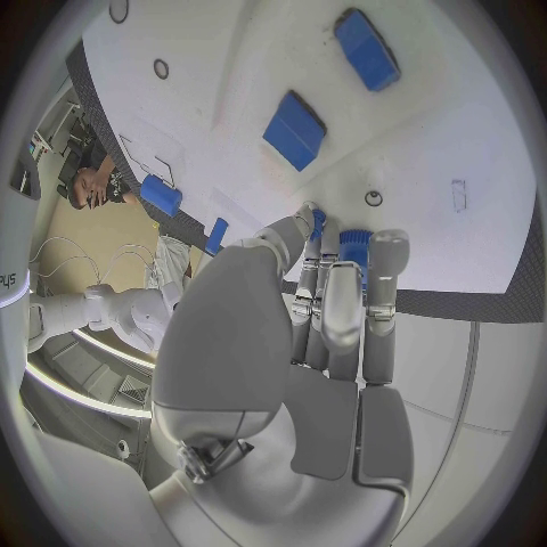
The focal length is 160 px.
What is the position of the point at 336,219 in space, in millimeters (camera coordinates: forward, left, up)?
(112, -47, 34)

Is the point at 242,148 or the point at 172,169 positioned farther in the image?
the point at 172,169

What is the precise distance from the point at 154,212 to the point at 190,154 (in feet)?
1.39

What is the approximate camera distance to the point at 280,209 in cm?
13.1

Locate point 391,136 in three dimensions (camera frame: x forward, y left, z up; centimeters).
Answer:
(4.7, -5.1, 4.9)

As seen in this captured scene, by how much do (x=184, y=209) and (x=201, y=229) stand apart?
0.264 ft

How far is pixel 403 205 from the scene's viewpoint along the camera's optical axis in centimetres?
7.1

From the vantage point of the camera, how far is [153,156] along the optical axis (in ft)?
0.32

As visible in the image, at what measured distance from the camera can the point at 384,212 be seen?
8.4 cm

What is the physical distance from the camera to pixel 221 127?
0.255ft

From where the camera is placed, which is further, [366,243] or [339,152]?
[366,243]

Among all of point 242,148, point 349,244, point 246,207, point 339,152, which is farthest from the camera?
point 246,207

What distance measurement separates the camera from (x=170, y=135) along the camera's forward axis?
0.313 feet

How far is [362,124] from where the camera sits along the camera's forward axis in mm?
46

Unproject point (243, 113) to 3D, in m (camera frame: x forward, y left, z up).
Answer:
(0.065, 0.018, 0.069)

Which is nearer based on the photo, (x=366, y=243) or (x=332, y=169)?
(x=332, y=169)

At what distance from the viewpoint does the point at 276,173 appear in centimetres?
9.7

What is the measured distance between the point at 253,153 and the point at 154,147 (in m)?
0.10

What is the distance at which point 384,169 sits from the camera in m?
0.06

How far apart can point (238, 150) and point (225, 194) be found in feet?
0.21

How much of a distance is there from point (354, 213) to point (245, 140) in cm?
8.2

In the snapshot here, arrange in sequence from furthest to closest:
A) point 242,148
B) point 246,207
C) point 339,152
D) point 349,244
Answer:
1. point 246,207
2. point 349,244
3. point 242,148
4. point 339,152

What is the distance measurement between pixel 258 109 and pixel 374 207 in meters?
0.08
